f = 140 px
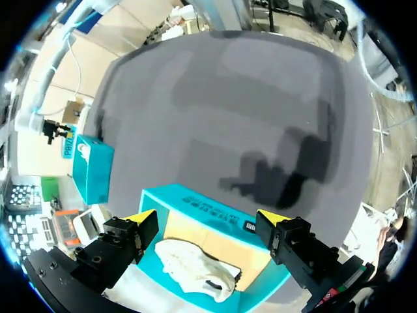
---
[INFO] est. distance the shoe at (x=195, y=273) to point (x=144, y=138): 0.485 meters
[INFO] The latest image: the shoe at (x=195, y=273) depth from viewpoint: 0.276 meters
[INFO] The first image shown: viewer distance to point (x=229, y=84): 0.374 meters
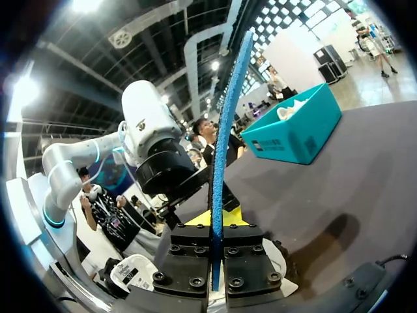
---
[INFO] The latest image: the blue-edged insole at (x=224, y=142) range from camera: 0.077 meters
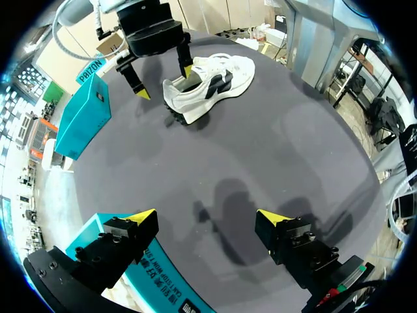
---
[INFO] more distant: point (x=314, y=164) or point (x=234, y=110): point (x=234, y=110)
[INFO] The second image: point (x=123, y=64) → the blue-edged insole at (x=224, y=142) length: 5.802 meters
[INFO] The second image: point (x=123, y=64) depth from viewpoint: 3.171 meters
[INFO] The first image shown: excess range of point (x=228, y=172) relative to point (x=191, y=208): 0.086 meters
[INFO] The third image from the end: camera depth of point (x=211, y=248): 0.361 meters
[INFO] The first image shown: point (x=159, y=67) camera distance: 0.491 meters
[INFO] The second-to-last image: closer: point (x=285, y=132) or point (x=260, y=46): point (x=285, y=132)
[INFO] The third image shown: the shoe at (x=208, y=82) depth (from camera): 0.276 meters
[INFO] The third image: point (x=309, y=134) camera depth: 0.278 meters
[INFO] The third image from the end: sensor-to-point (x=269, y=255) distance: 0.296 meters
